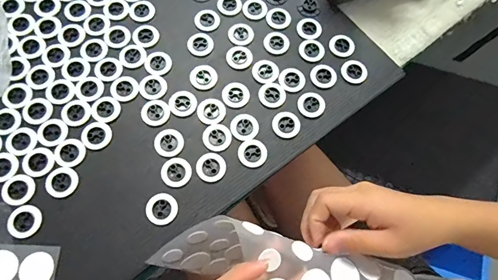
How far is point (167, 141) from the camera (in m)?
0.352
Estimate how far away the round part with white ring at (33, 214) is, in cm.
31.9
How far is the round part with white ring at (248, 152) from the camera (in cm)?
35.7
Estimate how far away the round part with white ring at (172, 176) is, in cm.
34.4
